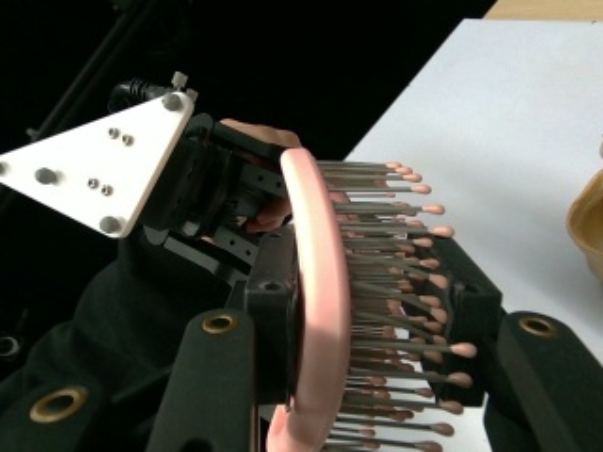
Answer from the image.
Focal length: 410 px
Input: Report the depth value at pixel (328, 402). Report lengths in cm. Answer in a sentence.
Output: It's roughly 7.5 cm from the lens.
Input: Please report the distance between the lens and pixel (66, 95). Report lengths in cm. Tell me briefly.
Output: Roughly 98.7 cm from the viewpoint.
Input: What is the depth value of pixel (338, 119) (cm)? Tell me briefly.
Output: Depth: 126.7 cm.
